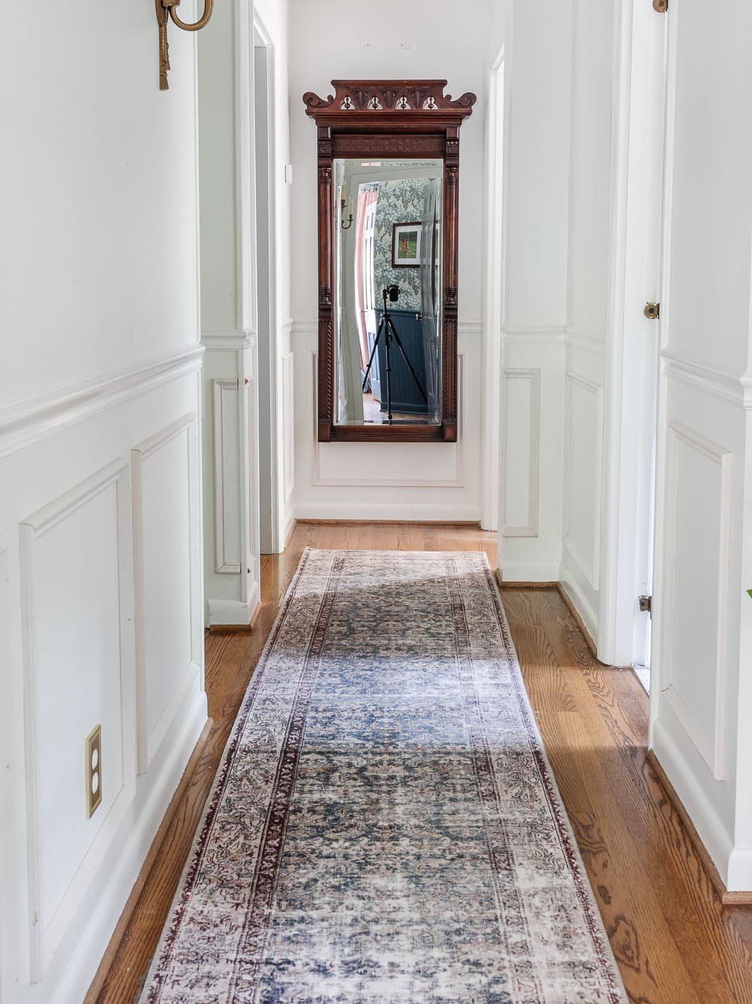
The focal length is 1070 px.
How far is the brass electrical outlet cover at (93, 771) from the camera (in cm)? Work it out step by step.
Opposite edges: (93, 729), (94, 813)
True span ≈ 14.4 cm
Apparent span = √((94 − 93)² + (813 − 729)²) = 84 px
Depth = focal length × true span ÷ apparent span = 1070 × 14.4 ÷ 84 = 183.4 cm
